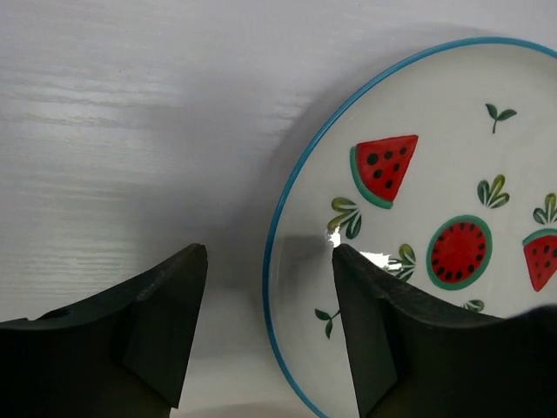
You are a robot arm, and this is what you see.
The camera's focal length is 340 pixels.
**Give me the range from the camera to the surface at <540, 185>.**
179 mm

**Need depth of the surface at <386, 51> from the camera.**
148 mm

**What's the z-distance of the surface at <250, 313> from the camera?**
161 mm

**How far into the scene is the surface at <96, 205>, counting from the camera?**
134 mm

